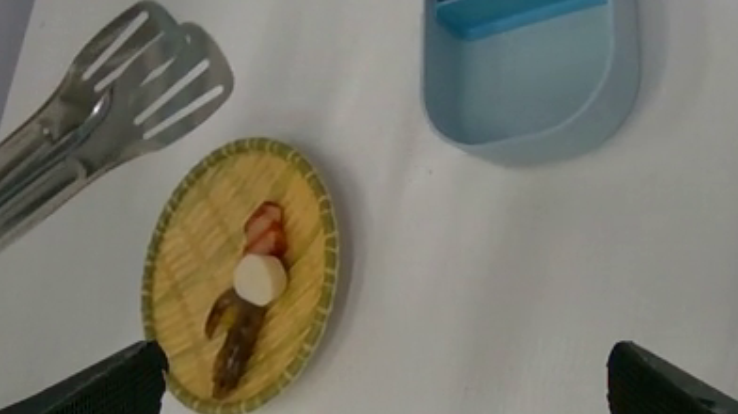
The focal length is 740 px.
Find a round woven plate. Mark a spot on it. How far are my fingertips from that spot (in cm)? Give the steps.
Where the fingertips would meet: pixel (380, 351), depth: about 14.9 cm
Round woven plate: pixel (196, 245), depth: about 50.9 cm
Ahead = object depth - fingertip depth = 50.9 - 14.9 = 36.0 cm
Right of the fingertips: about -13.6 cm
Down from the fingertips: about -2.4 cm
Total distance = sqrt(ahead^2 + right^2 + down^2) = sqrt(36.0^2 + (-13.6)^2 + (-2.4)^2) = 38.6 cm
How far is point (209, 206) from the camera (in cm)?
50.6
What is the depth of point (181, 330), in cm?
49.8
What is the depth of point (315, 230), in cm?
44.1
